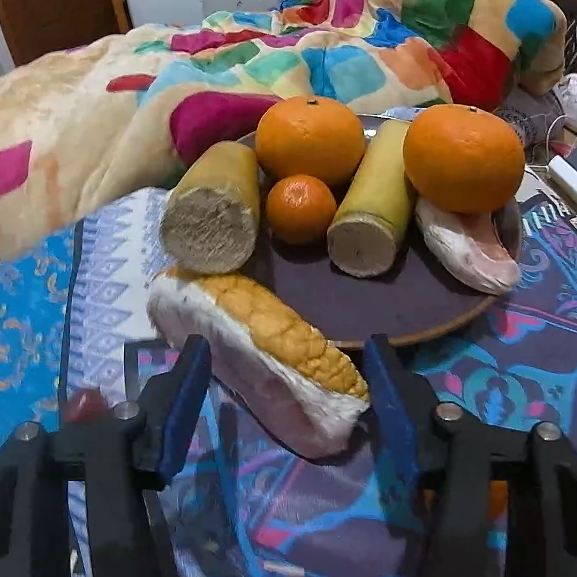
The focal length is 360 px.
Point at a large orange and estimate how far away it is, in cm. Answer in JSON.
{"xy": [315, 137], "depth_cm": 18.3}
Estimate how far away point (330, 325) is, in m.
0.147
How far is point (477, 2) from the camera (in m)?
0.414
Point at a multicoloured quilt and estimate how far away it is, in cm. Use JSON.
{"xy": [75, 129], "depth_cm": 39.4}
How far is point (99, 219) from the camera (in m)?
0.233
